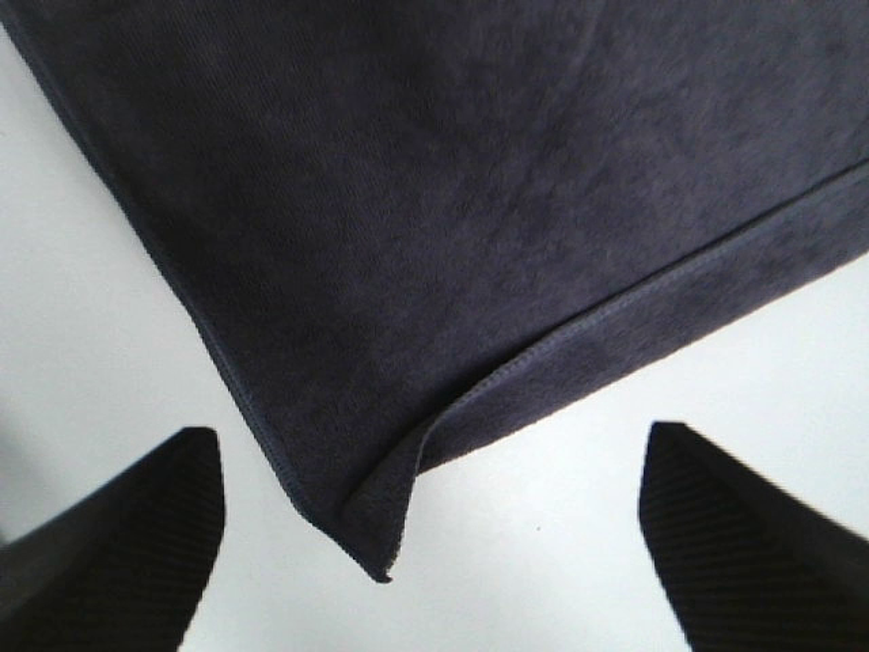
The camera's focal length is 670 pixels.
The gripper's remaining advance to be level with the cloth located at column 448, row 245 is 12.5 centimetres.
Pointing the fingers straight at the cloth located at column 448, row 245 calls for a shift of 0.8 centimetres right and 0.6 centimetres up.
